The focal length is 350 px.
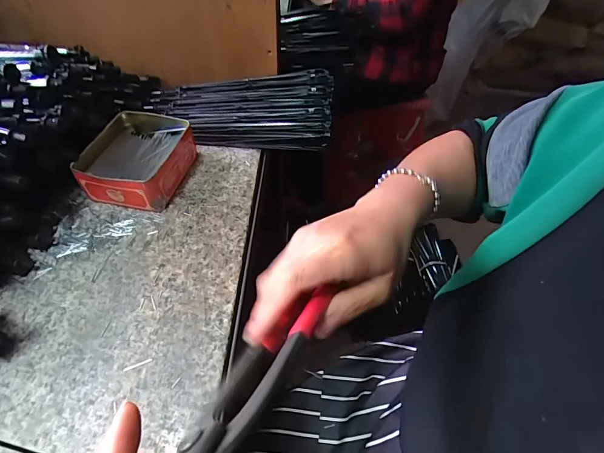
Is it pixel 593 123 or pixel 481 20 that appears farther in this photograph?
pixel 481 20

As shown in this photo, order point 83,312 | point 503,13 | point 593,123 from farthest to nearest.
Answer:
point 503,13 > point 83,312 > point 593,123

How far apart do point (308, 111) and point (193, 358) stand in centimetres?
34.6

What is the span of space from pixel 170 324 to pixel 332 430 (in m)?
0.246

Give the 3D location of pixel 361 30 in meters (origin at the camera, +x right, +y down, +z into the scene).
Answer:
(0.098, -0.326, 0.576)

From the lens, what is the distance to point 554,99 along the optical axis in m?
0.288

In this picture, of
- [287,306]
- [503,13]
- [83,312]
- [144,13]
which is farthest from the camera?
[503,13]

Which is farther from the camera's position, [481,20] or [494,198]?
[481,20]

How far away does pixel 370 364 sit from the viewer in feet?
1.481

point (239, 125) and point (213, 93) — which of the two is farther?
point (213, 93)

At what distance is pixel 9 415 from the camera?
268mm

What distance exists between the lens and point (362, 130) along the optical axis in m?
1.251

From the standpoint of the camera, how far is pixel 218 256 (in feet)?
1.194

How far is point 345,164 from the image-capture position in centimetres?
148.0

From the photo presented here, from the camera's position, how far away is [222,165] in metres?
0.454

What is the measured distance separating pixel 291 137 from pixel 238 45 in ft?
0.693

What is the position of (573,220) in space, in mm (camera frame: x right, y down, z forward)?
(181, -4, 231)

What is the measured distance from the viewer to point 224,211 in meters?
0.404

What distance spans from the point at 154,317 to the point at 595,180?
357mm

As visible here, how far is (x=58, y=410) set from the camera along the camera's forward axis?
27.1cm

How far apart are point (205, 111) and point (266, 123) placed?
10.4 cm

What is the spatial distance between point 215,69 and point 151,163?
0.264 m

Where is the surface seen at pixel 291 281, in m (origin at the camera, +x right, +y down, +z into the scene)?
(-0.006, 0.030, 0.192)
